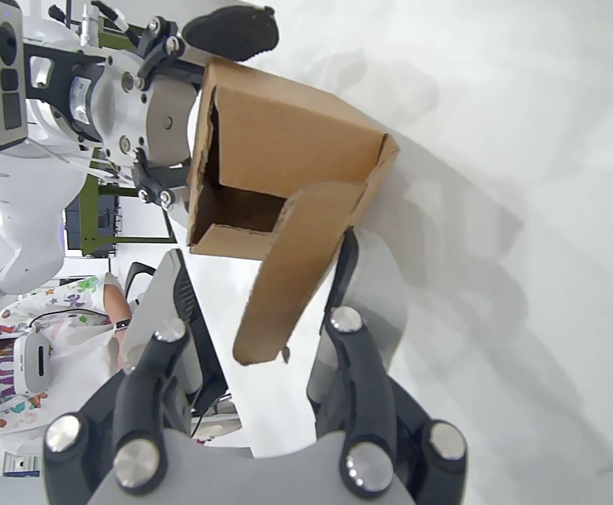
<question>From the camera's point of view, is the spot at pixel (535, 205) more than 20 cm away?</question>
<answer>Nope.</answer>
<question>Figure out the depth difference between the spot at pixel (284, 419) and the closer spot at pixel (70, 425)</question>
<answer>About 21.9 cm.</answer>
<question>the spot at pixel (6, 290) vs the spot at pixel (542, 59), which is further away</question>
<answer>The spot at pixel (6, 290).</answer>
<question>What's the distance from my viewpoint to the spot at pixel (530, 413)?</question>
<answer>About 12.1 cm.</answer>
